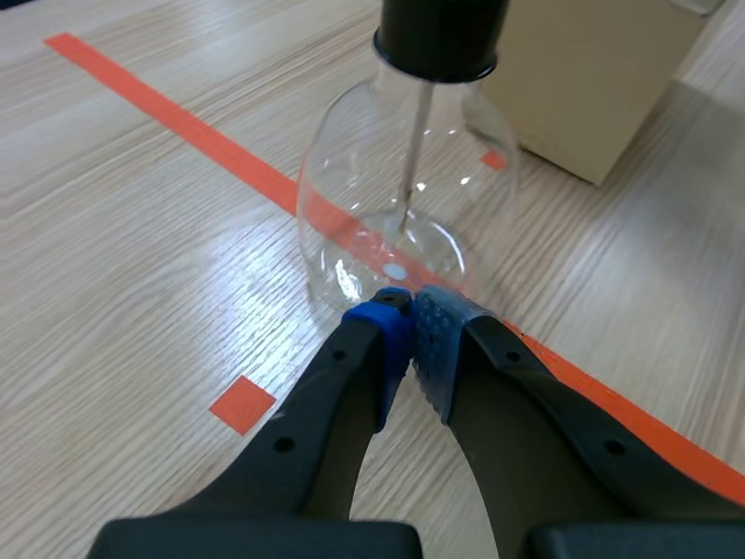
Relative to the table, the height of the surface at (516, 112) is 2.2 cm.
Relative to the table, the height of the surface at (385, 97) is 10.4 cm.
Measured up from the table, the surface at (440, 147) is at 9.2 cm.
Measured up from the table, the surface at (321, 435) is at 12.1 cm.
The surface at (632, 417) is 0.0 cm above the table.
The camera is 19.1 cm above the table.
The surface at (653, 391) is 0.0 cm above the table.
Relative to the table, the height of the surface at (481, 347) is 10.9 cm.
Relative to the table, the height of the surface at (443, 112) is 10.4 cm.
